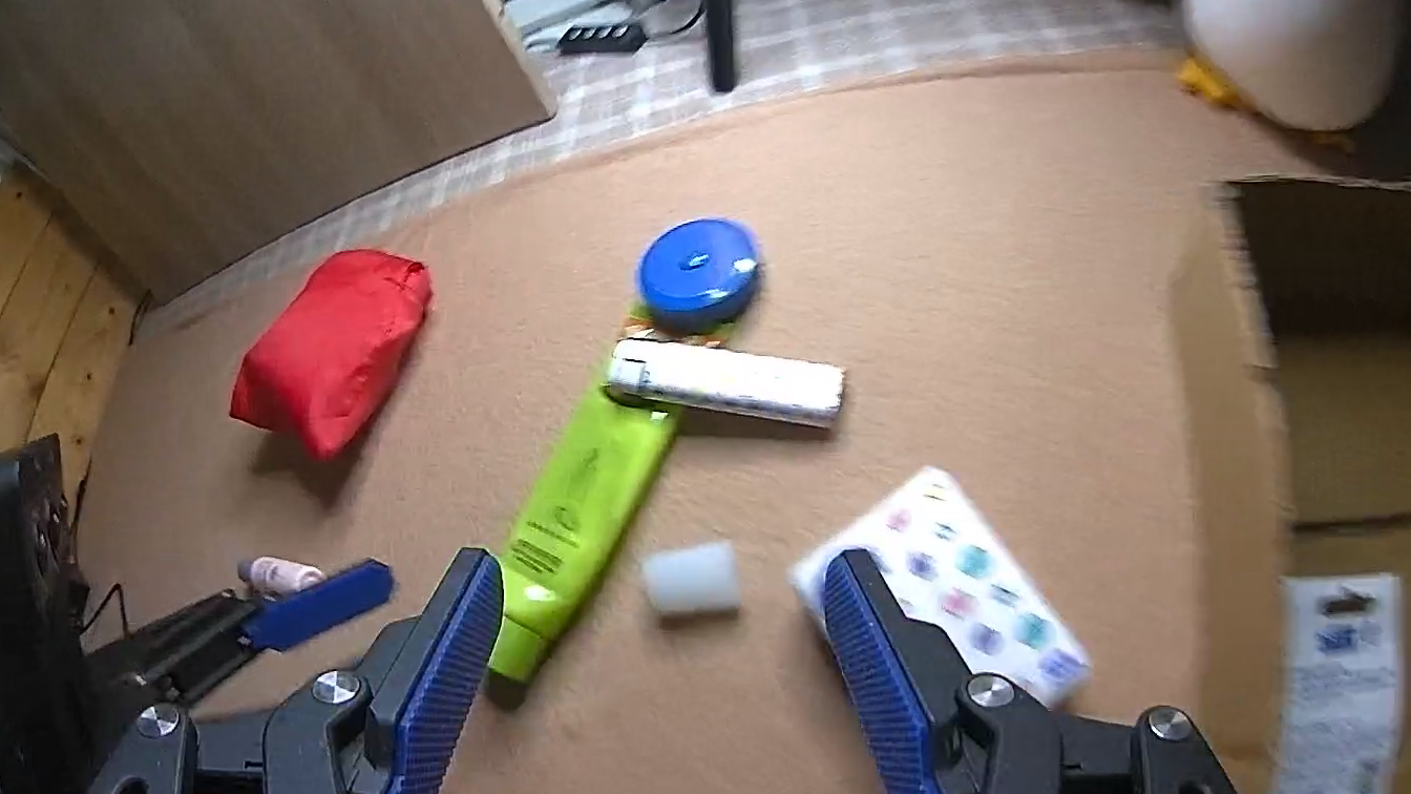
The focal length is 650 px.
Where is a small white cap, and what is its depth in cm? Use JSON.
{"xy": [695, 577], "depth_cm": 20.1}
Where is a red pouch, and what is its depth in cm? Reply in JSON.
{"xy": [328, 363], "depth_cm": 28.9}
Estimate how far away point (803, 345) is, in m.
0.236
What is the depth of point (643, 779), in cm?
18.8
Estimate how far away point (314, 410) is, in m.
0.278
